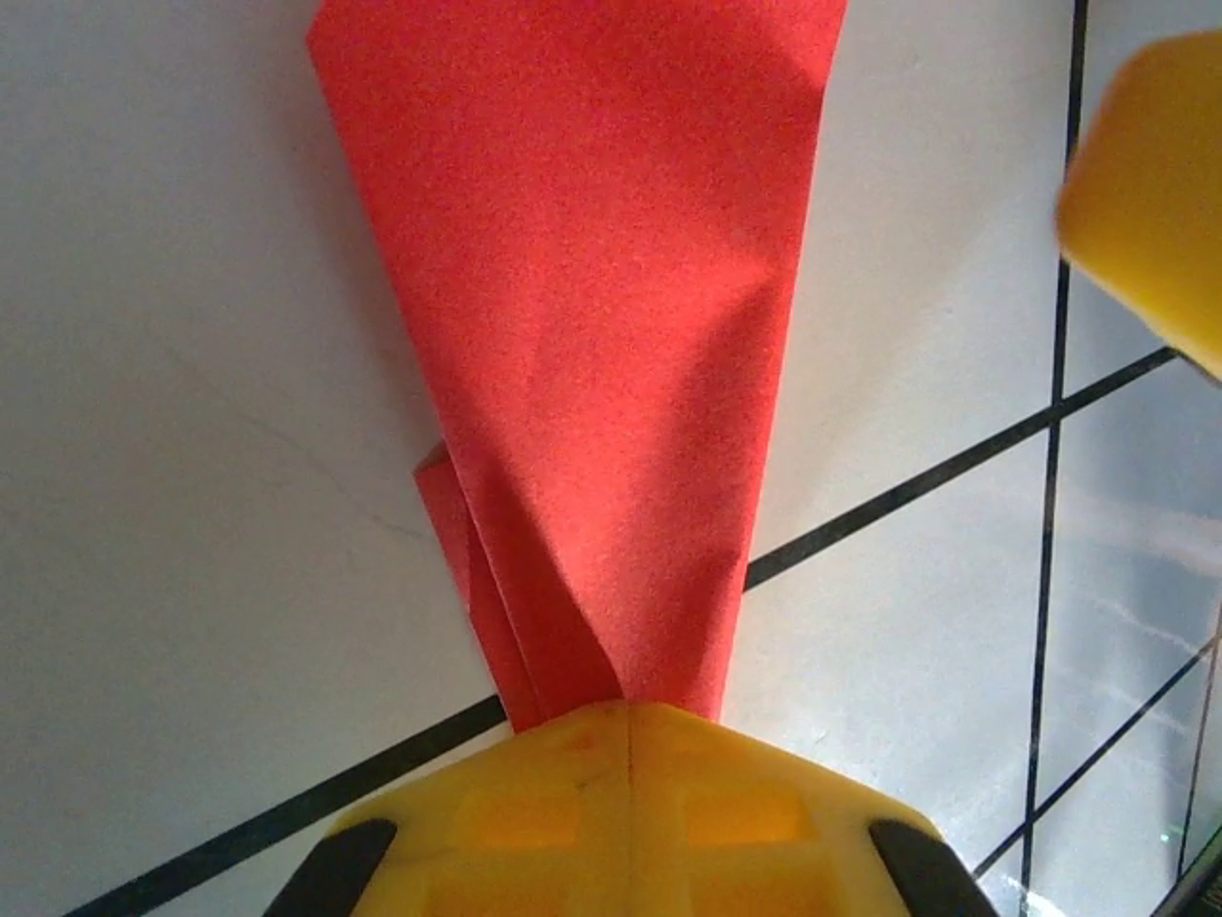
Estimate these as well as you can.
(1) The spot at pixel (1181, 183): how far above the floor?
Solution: 4.3 centimeters
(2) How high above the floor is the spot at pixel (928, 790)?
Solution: 0.0 centimeters
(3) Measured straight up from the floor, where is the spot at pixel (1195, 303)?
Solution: 4.5 centimeters
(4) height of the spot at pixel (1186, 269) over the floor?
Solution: 4.4 centimeters
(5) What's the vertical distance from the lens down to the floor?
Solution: 6.8 centimeters
